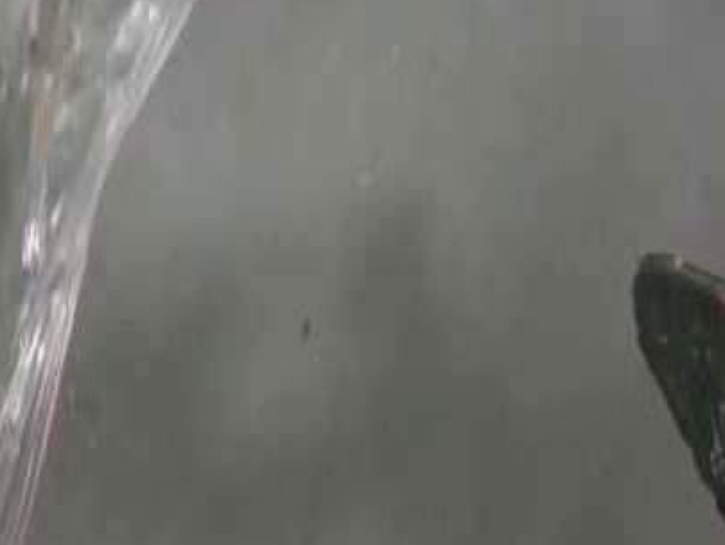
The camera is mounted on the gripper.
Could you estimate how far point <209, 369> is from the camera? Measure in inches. 6.2 in
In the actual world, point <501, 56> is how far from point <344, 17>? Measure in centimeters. 3.7 cm
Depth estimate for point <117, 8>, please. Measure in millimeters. 162 mm
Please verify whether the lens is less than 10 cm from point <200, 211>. No
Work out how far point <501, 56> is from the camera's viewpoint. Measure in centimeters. 19.8 cm
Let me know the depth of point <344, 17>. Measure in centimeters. 18.3 cm
